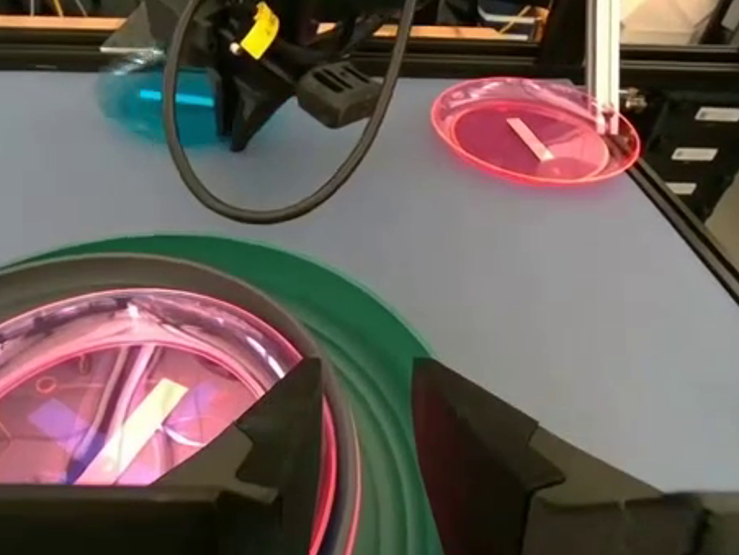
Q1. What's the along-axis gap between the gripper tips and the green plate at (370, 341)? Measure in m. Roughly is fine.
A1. I'd say 0.11 meters.

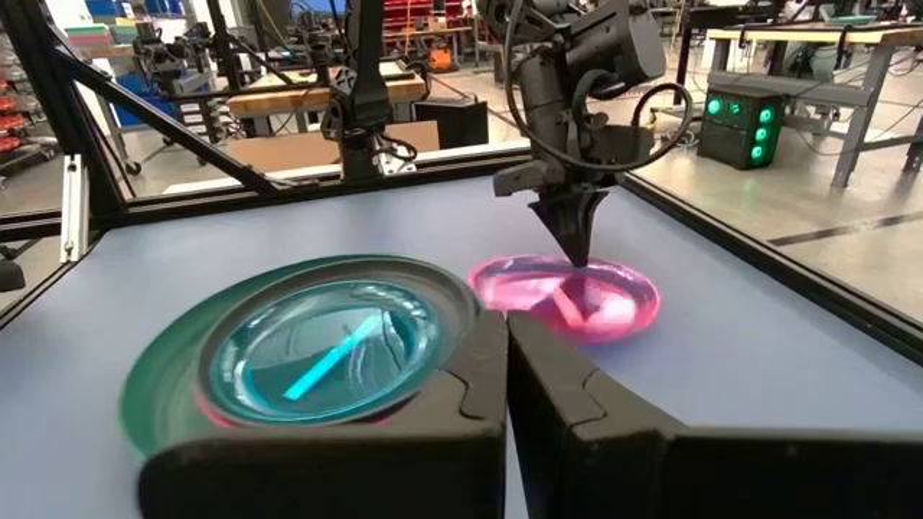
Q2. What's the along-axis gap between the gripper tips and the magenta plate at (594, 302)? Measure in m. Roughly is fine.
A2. I'd say 0.28 meters.

